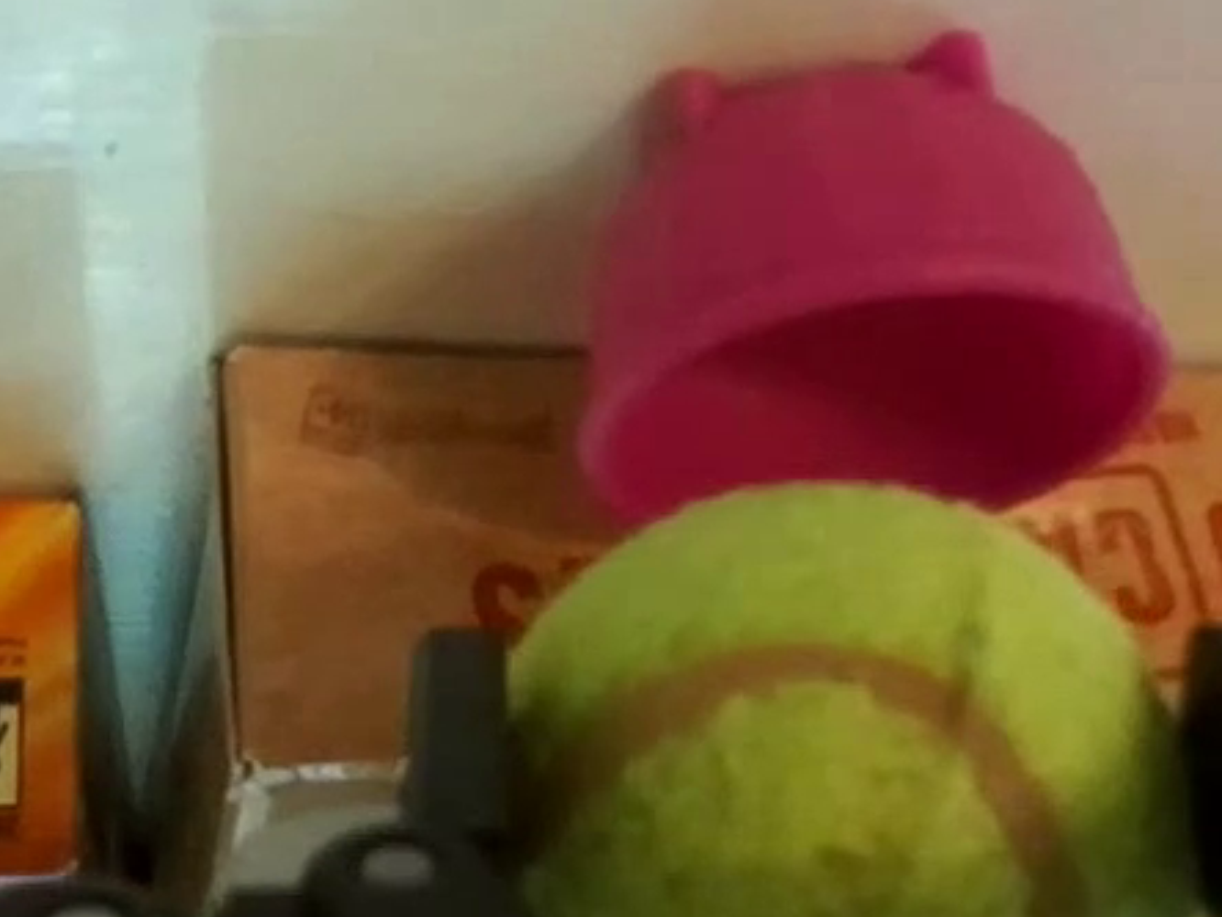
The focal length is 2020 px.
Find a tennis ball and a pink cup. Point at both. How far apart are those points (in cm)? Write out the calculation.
Tennis ball: pixel (851, 797), depth ≈ 14.6 cm
Pink cup: pixel (827, 364), depth ≈ 21.8 cm
Offset in the image plane ≈ 3.7 cm
Depth offset = 21.8 - 14.6 = 7.2 cm
Straight-line distance = √(offset in the image plane² + depth offset²) = √(3.7² + 7.2²) = 8.1 cm
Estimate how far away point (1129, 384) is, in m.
0.200
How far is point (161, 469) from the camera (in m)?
0.272
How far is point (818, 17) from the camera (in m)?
0.196
